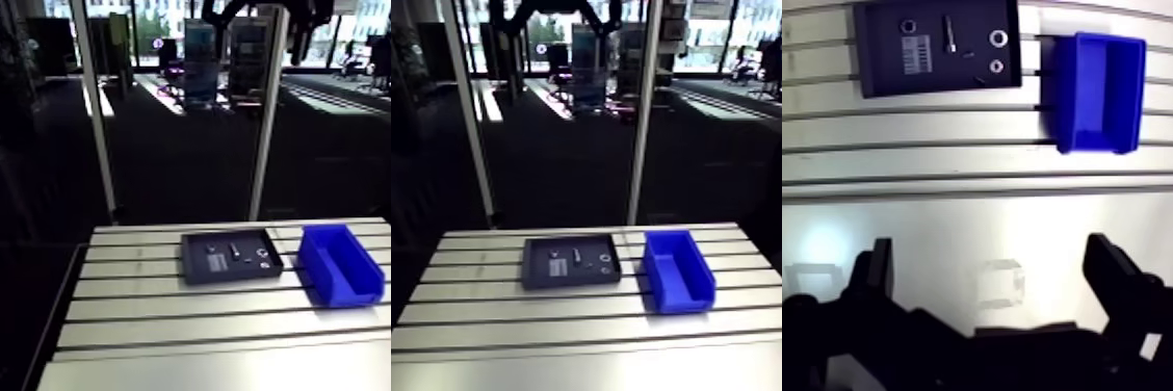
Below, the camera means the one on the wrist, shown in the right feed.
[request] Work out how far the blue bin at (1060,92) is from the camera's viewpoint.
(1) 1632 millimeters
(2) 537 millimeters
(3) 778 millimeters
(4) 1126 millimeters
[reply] (2)
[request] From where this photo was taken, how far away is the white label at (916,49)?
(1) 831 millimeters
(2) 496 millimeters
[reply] (2)
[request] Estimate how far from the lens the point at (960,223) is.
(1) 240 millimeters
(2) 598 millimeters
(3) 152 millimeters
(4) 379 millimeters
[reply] (2)
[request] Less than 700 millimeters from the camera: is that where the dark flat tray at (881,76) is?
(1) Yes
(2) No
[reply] (1)
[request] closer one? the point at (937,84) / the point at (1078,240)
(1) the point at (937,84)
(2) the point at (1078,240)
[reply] (1)
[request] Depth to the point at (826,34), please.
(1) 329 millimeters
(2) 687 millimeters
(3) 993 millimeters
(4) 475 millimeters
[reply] (4)
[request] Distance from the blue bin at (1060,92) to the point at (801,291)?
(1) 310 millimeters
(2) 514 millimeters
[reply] (2)
